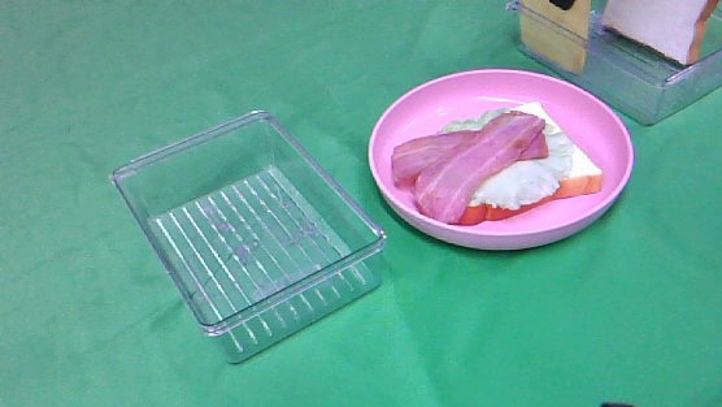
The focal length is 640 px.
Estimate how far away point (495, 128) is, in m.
0.521
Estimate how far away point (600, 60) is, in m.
0.581
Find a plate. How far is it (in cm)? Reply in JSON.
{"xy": [443, 100], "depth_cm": 58.0}
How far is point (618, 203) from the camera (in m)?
0.512
